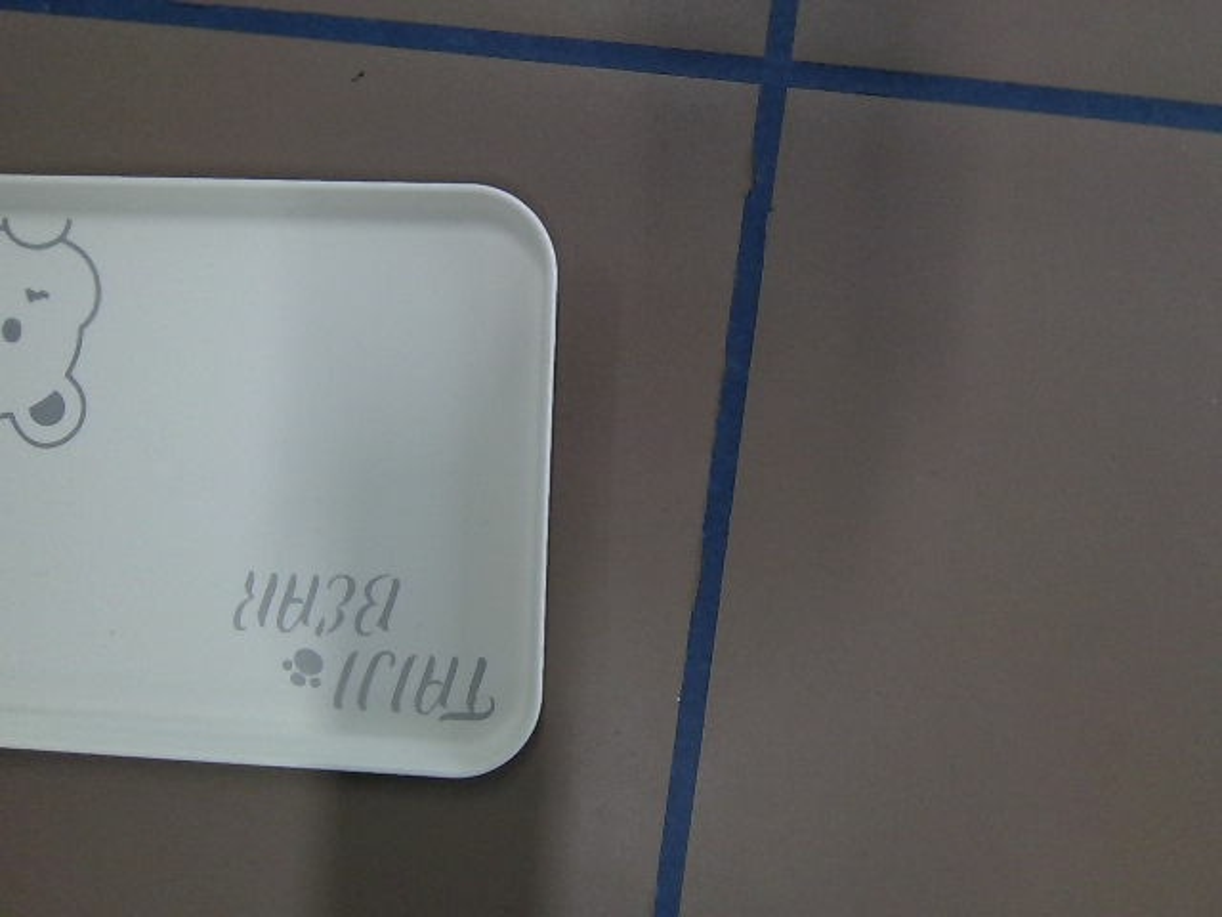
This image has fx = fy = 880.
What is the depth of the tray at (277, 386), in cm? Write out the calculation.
True size ≈ 22.5 cm
Edges: (266, 762), (279, 182)
Apparent size = sqrt((279 - 266)^2 + (762 - 182)^2) = 580 px
Distance from the camera = focal length * true size / apparent size = 880 * 22.5 / 580 = 34.1 cm
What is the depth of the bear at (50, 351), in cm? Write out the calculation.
True size ≈ 8.1 cm
Edges: (50, 241), (50, 446)
Apparent size = 446 - 241 = 205 px
Distance from the camera = focal length * true size / apparent size = 880 * 8.1 / 205 = 34.8 cm
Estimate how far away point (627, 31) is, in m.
0.336
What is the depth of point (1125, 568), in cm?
33.1
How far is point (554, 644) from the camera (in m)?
0.342
